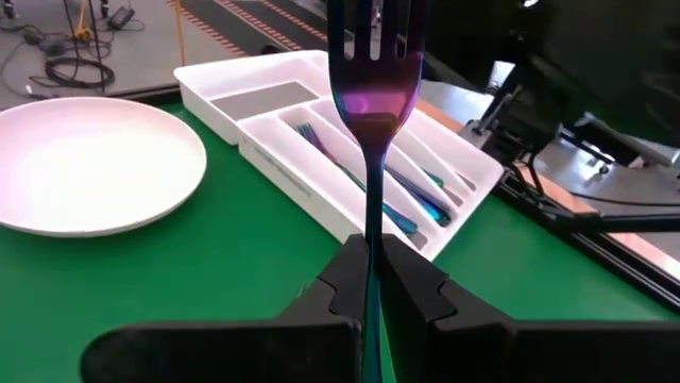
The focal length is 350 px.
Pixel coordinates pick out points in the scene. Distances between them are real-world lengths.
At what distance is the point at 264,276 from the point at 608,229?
46.5 centimetres

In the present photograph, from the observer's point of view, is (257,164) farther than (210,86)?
No

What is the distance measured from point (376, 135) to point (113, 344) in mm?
73

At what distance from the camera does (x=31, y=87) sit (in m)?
1.628

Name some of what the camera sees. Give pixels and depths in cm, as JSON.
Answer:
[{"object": "iridescent purple-pink metal fork", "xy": [370, 79], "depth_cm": 8.7}]

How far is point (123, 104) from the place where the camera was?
1.246 ft

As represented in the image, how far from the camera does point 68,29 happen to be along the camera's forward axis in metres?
2.076

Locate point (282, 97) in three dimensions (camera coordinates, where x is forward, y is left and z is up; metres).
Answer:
(0.547, 0.096, 0.155)

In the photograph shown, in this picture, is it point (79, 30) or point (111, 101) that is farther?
point (79, 30)

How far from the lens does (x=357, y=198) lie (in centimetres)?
37.6

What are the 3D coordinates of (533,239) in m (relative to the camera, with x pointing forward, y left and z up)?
(0.481, -0.268, -0.063)

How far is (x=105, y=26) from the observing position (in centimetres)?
224.5

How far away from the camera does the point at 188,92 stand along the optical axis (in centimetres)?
41.8

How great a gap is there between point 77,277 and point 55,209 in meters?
0.071

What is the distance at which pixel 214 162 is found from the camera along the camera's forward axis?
397 millimetres

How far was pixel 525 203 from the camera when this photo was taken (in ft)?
1.695

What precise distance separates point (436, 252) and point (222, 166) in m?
0.253

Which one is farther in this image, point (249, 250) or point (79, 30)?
point (79, 30)
